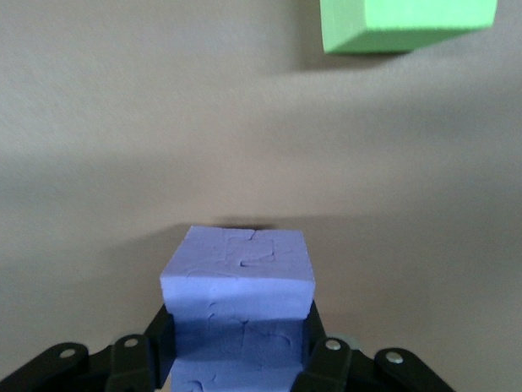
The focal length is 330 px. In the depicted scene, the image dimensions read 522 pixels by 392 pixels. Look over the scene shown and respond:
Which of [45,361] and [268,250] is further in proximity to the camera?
[268,250]

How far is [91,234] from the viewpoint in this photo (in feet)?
0.654

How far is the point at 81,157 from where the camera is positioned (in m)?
0.188

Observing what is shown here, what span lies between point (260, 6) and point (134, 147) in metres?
0.106

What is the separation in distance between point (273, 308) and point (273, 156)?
0.325 feet

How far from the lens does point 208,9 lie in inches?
7.00

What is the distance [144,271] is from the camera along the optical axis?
0.685 feet

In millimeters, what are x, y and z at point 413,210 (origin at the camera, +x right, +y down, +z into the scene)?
(103, 10, 220)

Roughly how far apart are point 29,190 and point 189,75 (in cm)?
11.5

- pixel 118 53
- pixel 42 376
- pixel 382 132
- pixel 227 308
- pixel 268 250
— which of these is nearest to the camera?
pixel 42 376

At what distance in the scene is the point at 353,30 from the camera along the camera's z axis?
0.481ft

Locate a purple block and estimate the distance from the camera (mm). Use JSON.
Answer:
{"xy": [239, 285], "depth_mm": 126}

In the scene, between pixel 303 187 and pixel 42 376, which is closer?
pixel 42 376

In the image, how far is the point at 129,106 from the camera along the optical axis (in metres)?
0.185

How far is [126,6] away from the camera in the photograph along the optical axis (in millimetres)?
173

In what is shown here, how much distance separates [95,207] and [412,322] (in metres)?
0.234

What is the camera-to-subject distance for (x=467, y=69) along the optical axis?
20.1 cm

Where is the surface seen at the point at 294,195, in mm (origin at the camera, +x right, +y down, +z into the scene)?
(21, 0, 208)
